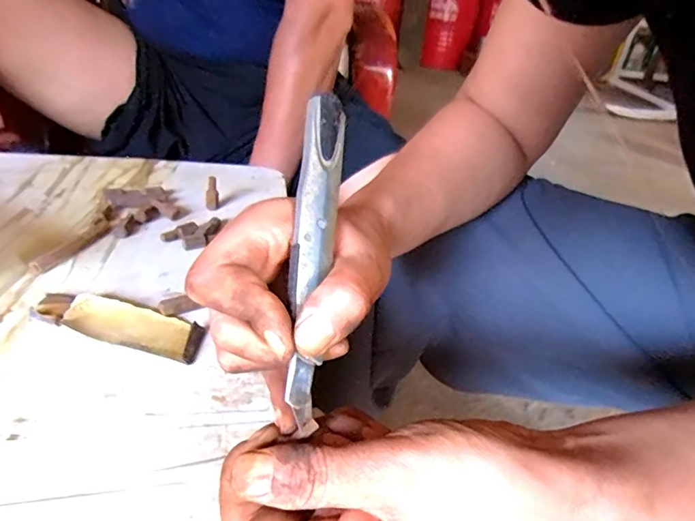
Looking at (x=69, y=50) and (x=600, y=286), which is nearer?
(x=600, y=286)

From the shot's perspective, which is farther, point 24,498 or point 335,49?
point 335,49

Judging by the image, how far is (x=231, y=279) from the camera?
0.585 feet

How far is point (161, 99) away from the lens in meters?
0.748

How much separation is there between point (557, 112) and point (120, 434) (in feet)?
1.164

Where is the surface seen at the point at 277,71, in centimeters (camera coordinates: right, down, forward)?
(-9.8, -26.4, 67.5)

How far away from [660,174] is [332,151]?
1979 millimetres

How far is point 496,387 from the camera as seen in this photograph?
0.510m

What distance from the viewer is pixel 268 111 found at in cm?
69.3

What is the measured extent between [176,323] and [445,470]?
19.7 cm

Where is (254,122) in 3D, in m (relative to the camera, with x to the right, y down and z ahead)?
(-0.148, -0.220, 0.767)

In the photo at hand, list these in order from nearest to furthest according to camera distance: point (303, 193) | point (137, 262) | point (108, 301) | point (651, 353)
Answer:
point (303, 193), point (108, 301), point (137, 262), point (651, 353)

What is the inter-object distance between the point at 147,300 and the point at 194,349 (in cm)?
6.5

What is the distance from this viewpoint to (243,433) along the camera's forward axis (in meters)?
0.240

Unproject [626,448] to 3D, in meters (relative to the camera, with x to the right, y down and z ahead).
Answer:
(0.113, 0.076, 0.194)

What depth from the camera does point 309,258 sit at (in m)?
0.199

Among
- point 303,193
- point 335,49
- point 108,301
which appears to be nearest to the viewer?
point 303,193

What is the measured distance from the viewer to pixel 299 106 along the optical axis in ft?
2.223

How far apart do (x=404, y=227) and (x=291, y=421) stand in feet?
0.479

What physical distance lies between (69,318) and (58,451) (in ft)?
0.310

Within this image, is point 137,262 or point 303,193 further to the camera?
point 137,262

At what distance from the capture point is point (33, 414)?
0.234m

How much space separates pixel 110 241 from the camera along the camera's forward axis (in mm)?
369
